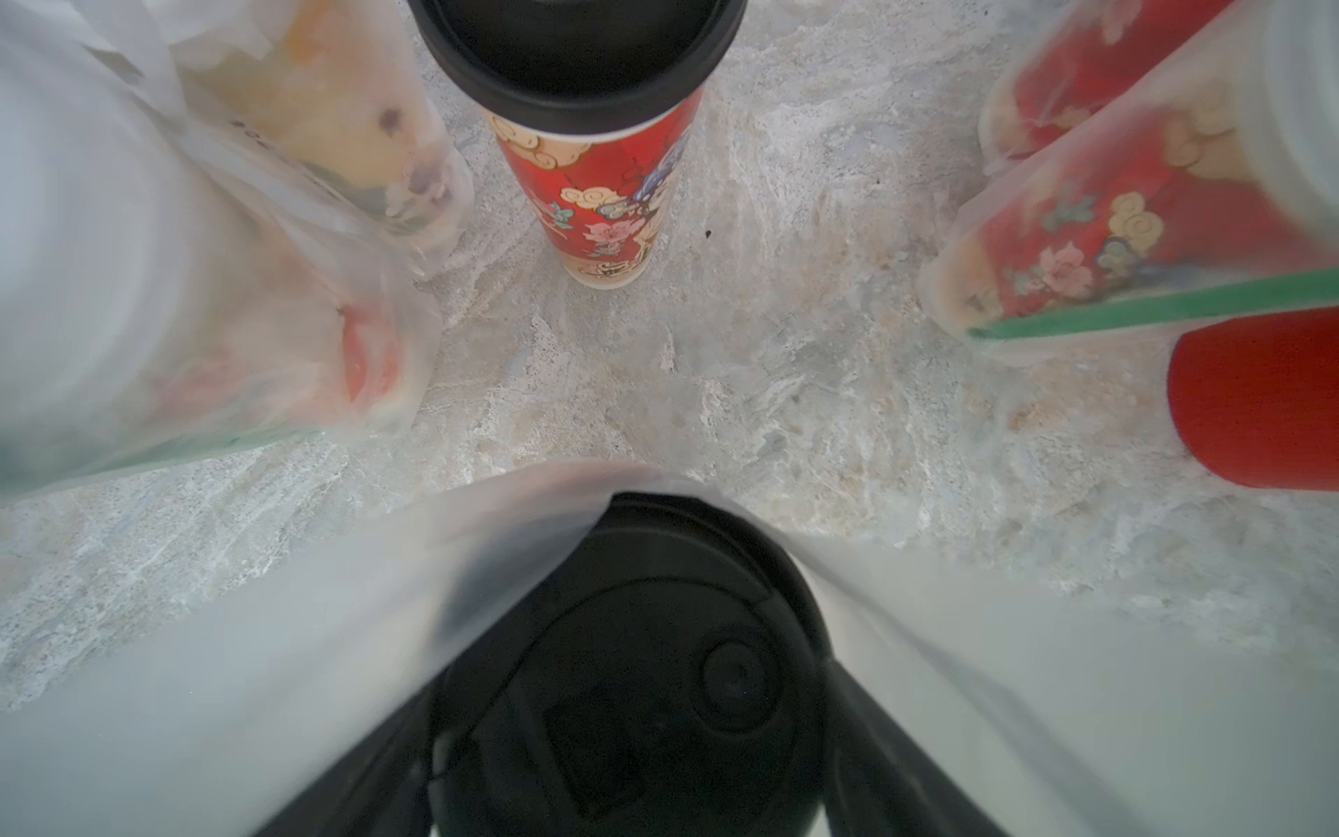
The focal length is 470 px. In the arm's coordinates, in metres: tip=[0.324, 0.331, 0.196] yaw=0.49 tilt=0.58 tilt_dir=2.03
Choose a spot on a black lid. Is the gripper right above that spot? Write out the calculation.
Black lid: at (569, 65)
Going straight down, the gripper lands at: (643, 686)
Offset right in the image ≈ -0.018 m
Offset up in the image ≈ 0.130 m
Image right, in the arm's axes = (cos(yaw), sin(yaw)) = (cos(0.49), sin(0.49)) = (0.882, 0.471)
Image up, in the arm's axes = (-sin(yaw), cos(yaw)) = (-0.471, 0.882)
Move = offset right × image right + offset up × image up = -0.018 × (0.882, 0.471) + 0.130 × (-0.471, 0.882) = (-0.077, 0.106) m
New position = tip + move = (0.324, 0.331) + (-0.077, 0.106) = (0.247, 0.437) m
Distance to move = √((-0.077)² + 0.106²) = 0.131 m
Lined up (within 0.02 m)? 0.131 ≥ 0.02, so no
